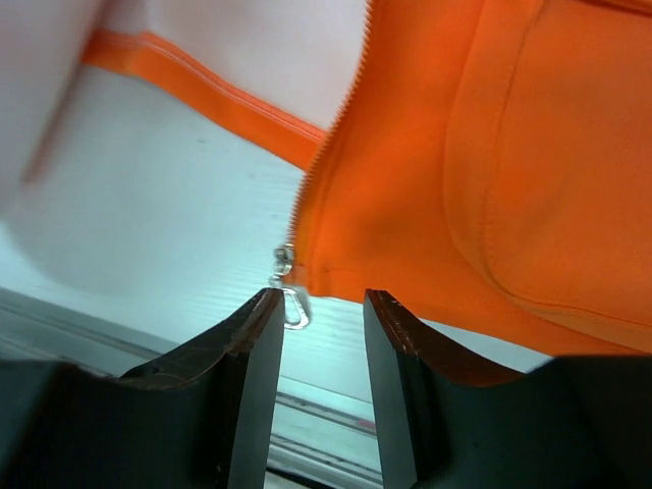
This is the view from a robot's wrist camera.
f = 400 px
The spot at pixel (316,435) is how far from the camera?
22.1 cm.
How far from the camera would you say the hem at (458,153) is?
16.1 cm.
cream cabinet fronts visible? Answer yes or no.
No.
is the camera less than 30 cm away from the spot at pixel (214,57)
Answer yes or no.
Yes.
